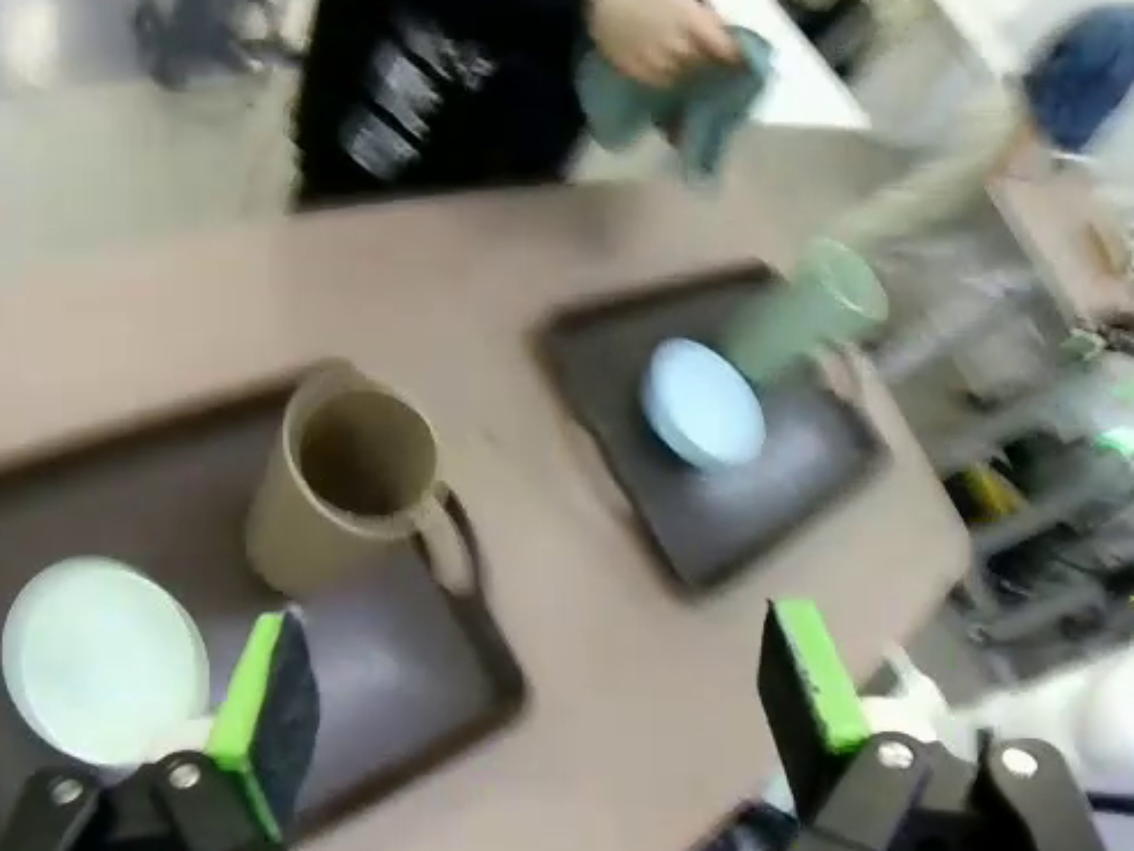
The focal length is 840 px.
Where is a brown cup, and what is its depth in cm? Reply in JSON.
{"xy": [350, 486], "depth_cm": 50.6}
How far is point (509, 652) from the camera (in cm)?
56.7
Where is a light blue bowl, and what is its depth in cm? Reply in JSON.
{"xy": [702, 410], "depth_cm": 74.7}
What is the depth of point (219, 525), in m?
0.512
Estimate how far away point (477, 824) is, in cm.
51.3
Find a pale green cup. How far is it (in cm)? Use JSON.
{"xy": [831, 302], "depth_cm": 77.9}
